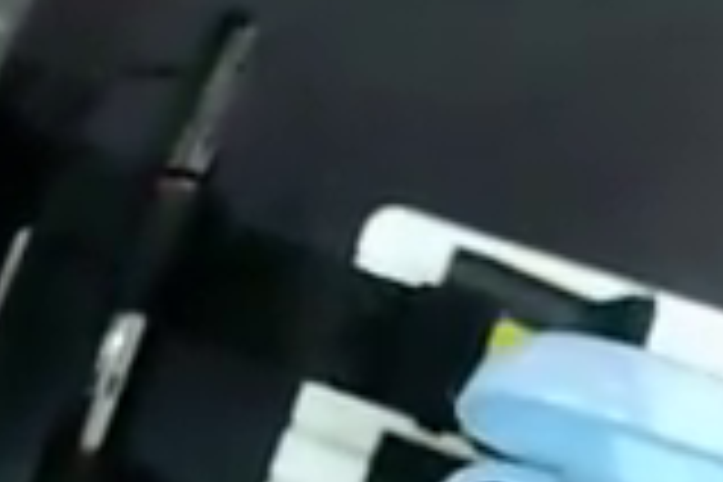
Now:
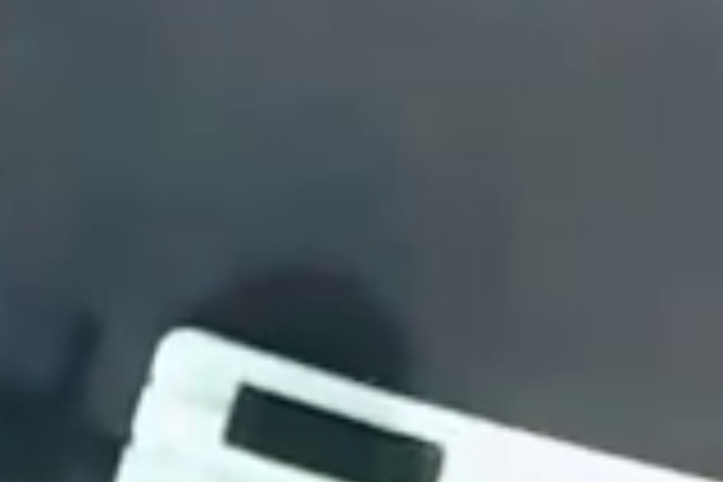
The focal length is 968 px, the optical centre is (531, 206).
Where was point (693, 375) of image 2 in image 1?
out of view
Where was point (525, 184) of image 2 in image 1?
[708, 87]
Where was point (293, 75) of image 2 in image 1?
out of view
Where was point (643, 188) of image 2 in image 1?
out of view
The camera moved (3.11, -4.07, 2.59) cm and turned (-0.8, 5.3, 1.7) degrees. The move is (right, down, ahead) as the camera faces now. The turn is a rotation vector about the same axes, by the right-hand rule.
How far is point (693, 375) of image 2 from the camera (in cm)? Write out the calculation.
Match in image 1: out of view, so can't triangulate
Depth ≈ 29.2 cm
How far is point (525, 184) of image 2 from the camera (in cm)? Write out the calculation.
Match in image 1: (708, 87)
Lens distortion: small
With the camera's turn undone = (708, 87) rotated by (0.8, -5.3, -1.7) degrees = (613, 71)
Parallax in y = 71 − 184 = -113 px
Pixels from centre = 71 − 206 = -135 px
Depth = (focal length × move down − pixels from centre × move ahead) / parallax = (968 × (-4.07) − (-135) × 2.59) / (-113) = (-3939.76 − (-349.65)) / (-113) = -3590.11 / (-113) = 31.8 cm
